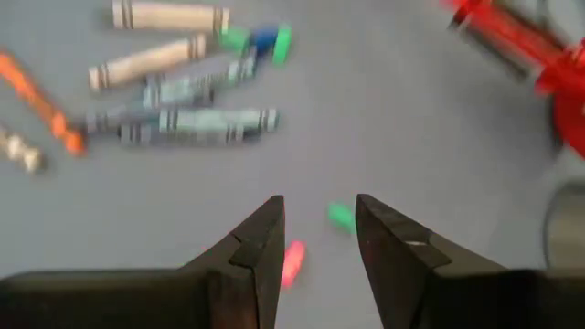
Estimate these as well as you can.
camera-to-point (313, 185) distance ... 8.3 inches
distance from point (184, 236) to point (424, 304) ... 6.3 inches
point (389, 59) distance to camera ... 9.6 inches
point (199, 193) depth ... 7.7 inches
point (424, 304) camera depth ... 2.4 inches
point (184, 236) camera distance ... 7.4 inches
